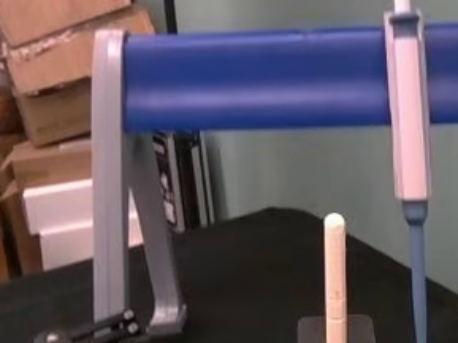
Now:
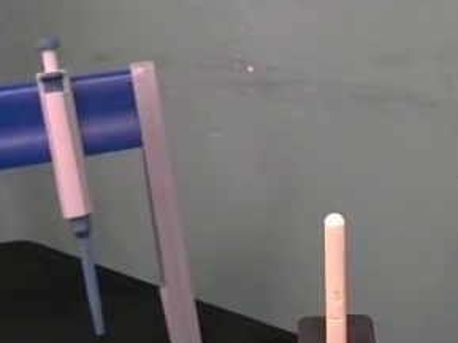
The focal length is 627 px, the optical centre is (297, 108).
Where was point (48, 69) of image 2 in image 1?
[399, 8]
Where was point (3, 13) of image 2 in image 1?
out of view
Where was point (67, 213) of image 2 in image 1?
[403, 192]
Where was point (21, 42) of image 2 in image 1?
[306, 4]
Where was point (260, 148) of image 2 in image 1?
out of view
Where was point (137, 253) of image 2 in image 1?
[398, 242]
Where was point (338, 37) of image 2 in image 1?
out of view
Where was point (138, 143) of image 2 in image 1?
out of view
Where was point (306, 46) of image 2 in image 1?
out of view
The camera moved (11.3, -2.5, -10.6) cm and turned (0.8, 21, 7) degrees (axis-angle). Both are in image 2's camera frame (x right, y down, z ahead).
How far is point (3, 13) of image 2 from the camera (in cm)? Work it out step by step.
Match in image 1: out of view, so can't triangulate
Depth ≈ 124.5 cm
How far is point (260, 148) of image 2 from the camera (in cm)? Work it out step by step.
Match in image 1: out of view, so can't triangulate
Depth ≈ 94.5 cm
